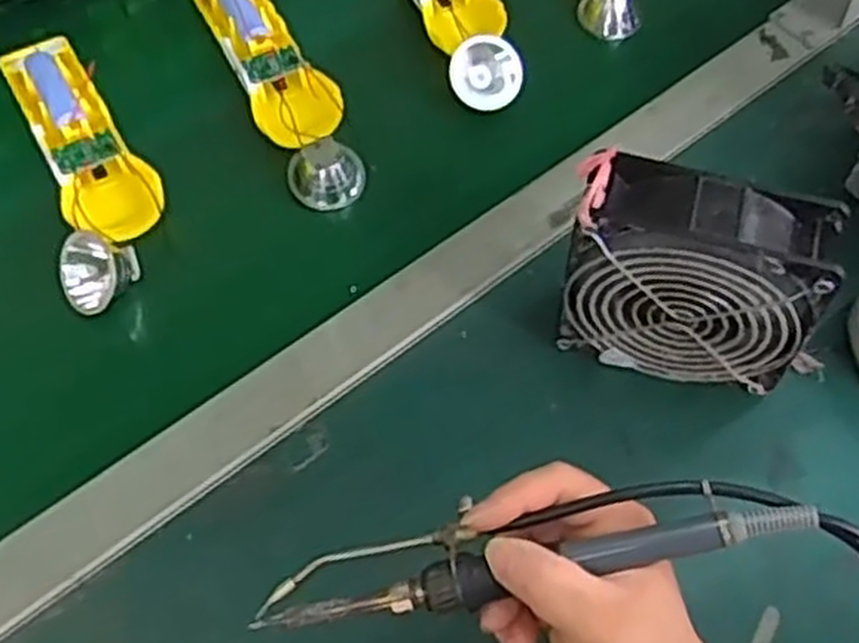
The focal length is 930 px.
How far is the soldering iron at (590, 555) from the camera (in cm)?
36.1
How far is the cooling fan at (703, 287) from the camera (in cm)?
46.8
